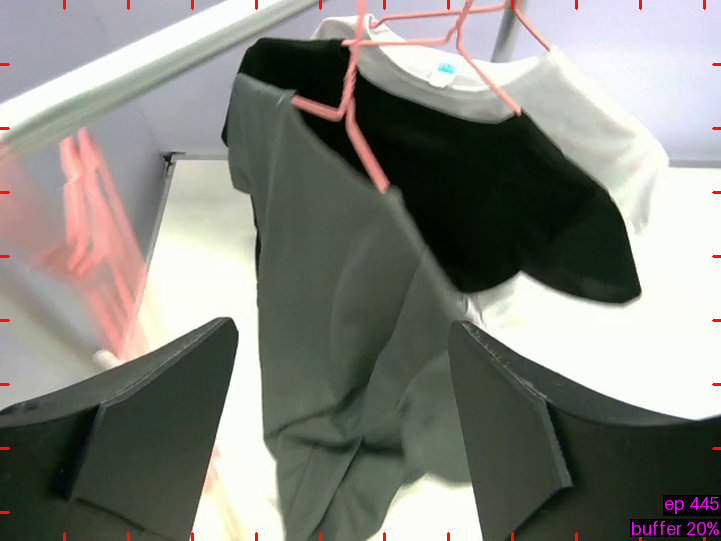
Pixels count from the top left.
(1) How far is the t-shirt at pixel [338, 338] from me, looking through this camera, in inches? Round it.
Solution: 18 inches
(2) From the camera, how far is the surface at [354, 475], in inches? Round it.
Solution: 20 inches
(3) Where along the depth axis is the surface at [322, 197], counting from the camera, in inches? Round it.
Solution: 15 inches
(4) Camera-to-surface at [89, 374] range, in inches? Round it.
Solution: 12 inches
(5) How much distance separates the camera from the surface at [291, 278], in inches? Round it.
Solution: 19 inches
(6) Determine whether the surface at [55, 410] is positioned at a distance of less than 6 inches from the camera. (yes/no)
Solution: yes
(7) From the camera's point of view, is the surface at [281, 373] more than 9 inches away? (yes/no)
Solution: yes
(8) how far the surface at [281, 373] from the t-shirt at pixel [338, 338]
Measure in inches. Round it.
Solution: 6 inches
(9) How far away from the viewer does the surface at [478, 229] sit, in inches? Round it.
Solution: 21 inches
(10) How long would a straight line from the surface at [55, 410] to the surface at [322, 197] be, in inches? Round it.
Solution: 13 inches
